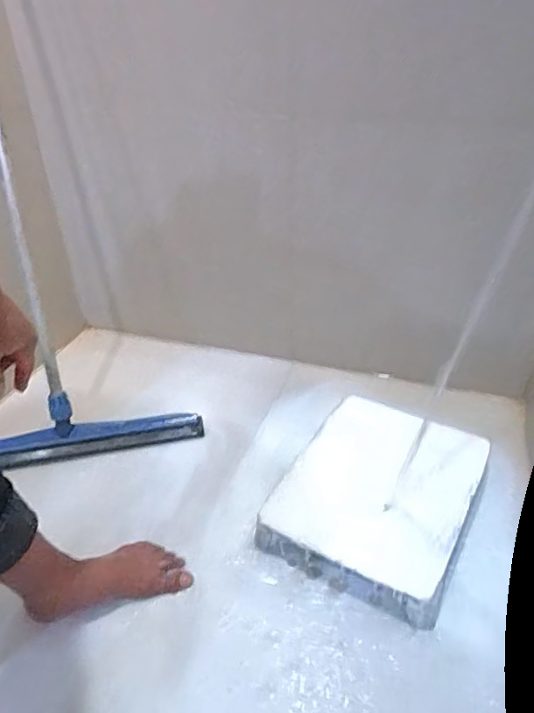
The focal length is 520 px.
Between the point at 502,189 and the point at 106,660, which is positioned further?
the point at 502,189

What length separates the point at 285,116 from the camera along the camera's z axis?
3.098ft

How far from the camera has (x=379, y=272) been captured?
1.181 meters

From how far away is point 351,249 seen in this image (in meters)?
1.154

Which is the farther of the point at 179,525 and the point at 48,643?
the point at 179,525

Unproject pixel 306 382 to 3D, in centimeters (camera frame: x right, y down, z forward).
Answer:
(8.6, 5.6, 113.6)

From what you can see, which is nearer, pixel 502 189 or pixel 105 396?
pixel 502 189

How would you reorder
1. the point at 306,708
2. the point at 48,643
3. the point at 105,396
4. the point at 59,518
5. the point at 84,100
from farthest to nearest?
the point at 105,396, the point at 84,100, the point at 59,518, the point at 48,643, the point at 306,708

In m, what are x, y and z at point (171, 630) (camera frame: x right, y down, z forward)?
(-0.137, 0.390, 0.747)

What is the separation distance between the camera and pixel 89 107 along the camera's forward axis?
1.092 meters

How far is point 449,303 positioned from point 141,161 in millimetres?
748

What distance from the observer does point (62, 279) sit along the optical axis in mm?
1260

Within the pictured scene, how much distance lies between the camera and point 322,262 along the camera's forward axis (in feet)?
3.908

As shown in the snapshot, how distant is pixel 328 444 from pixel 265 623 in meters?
0.333

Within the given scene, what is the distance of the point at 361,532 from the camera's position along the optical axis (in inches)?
32.01

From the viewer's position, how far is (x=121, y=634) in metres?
0.748

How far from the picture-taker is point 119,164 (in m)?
1.163

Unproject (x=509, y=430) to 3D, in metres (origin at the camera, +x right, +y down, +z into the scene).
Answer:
(0.510, 0.155, 1.101)

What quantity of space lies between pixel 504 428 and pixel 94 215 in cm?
104.8

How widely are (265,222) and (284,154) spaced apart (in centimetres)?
17.0

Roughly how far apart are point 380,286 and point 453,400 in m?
0.302

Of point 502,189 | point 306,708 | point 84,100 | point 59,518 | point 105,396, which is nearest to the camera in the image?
point 306,708

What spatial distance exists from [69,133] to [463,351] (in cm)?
100.9
